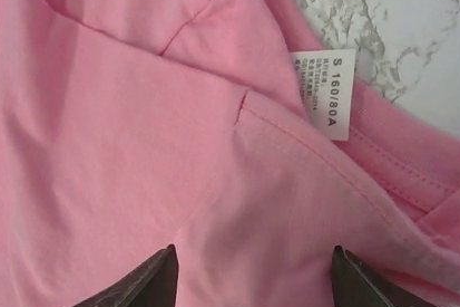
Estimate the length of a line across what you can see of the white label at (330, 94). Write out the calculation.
Real size ≈ 1.8 cm
Endpoints: (301, 94), (351, 94)
Apparent size = 351 - 301 = 50 px
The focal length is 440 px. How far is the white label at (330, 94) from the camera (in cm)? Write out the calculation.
Depth = focal length · real size / apparent size = 440 · 1.8 / 50 = 15.8 cm
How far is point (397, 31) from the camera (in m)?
0.147
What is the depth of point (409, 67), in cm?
14.6
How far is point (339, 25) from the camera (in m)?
0.155
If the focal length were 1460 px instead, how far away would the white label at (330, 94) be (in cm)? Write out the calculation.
Depth = focal length · real size / apparent size = 1460 · 1.8 / 50 = 52.6 cm
